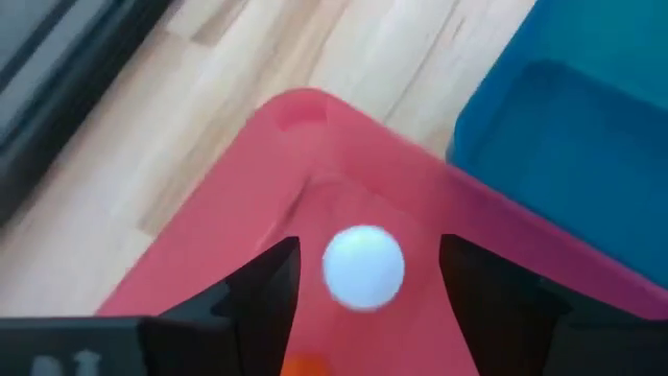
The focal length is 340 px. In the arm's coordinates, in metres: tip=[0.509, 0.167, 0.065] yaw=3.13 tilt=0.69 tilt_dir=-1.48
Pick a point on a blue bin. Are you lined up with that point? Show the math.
Blue bin: pixel (559, 140)
Spot straight below the gripper: (368, 250)
Offset right in the image ~ 0.103 m
Offset up in the image ~ 0.066 m
Image right, in the arm's axes = (cos(yaw), sin(yaw)) = (cos(3.13), sin(3.13)) = (-1.000, 0.012)
Image up, in the arm's axes = (-sin(yaw), cos(yaw)) = (-0.012, -1.000)
Move = offset right * image right + offset up * image up = 0.103 * (-1.000, 0.012) + 0.066 * (-0.012, -1.000) = (-0.104, -0.065) m
Goal = tip + move = (0.509, 0.167) + (-0.104, -0.065) = (0.405, 0.102) m
Length of the move = sqrt((-0.104)**2 + (-0.065)**2) = 0.123 m
Lined up (within 0.02 m)? 0.123 >= 0.02, so no
